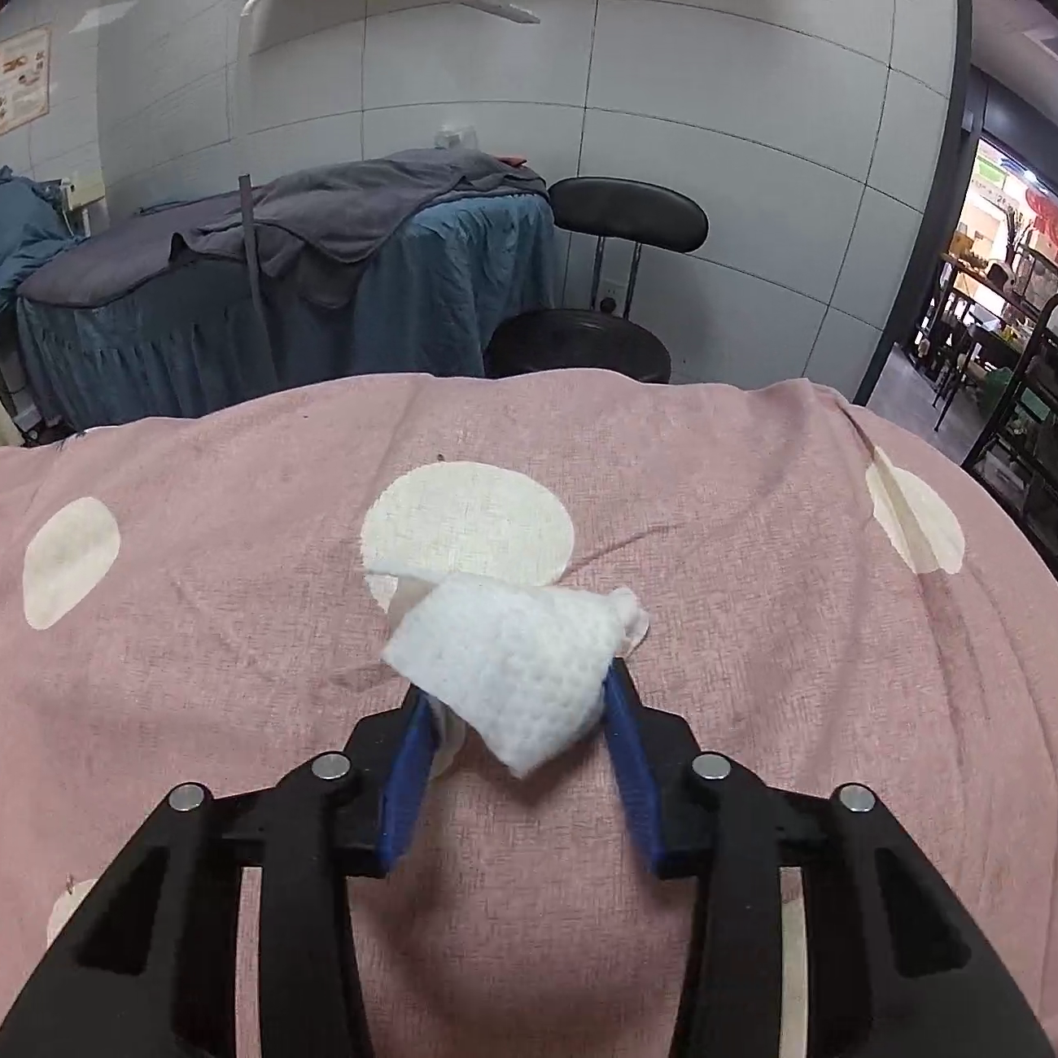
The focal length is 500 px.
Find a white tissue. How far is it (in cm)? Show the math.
Location: (519, 662)
Opposite edges: (449, 574), (601, 708)
Size in pixels = sqrt((601 - 449)^2 + (708 - 574)^2) = 203 px
Actual size: about 4.7 cm
Depth = focal length * actual size / size in pixels = 500 * 4.7 / 203 = 11.6 cm
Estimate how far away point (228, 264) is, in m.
0.479
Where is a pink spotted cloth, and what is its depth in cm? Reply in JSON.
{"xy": [216, 640], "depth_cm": 13.7}
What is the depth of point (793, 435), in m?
0.180
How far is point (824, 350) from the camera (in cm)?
90.4
